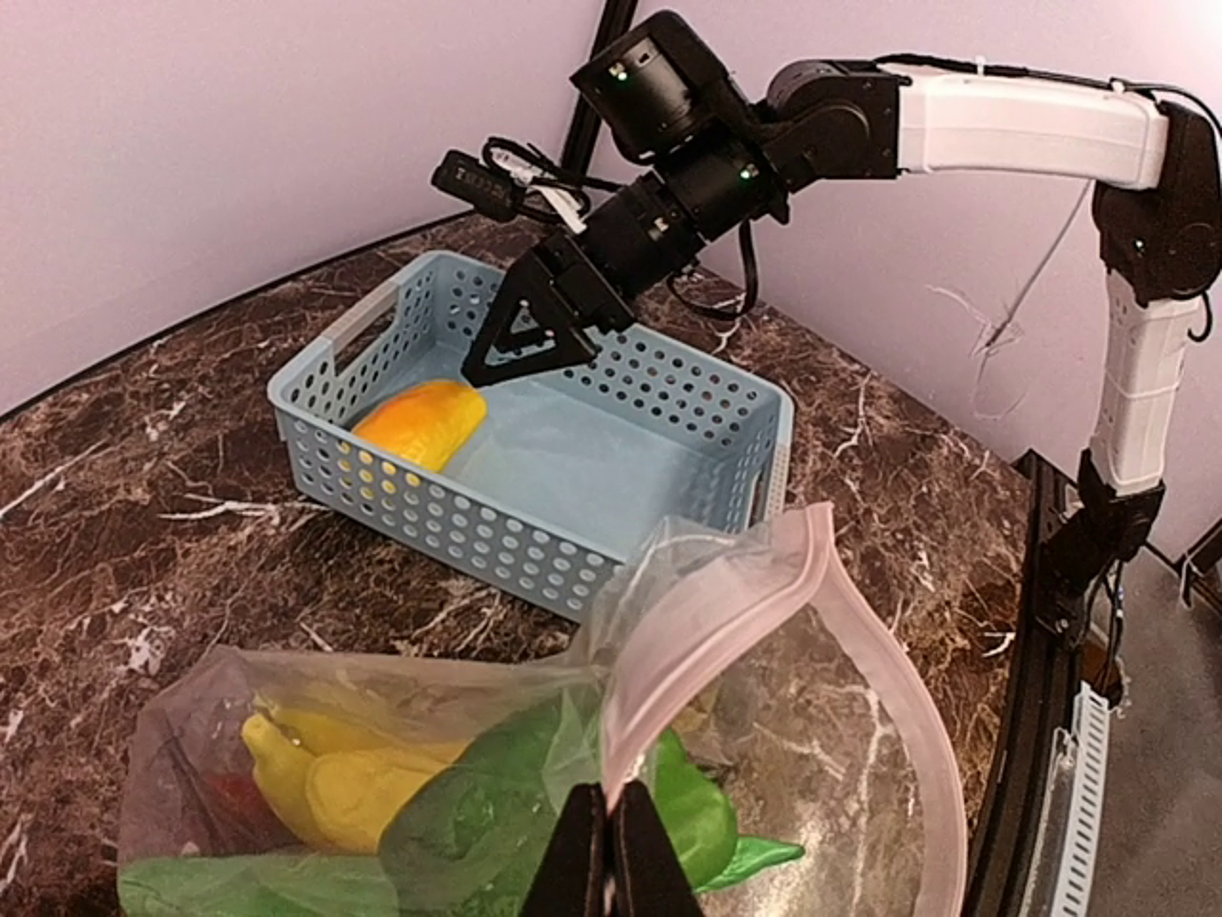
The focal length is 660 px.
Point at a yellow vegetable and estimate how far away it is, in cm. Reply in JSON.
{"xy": [422, 425], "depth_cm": 39.1}
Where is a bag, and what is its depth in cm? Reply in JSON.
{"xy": [770, 791], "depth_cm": 33.3}
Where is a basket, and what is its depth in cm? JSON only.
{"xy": [625, 440], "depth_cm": 50.3}
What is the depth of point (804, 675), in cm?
39.4
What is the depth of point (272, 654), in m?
0.312
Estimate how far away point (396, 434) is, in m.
0.377
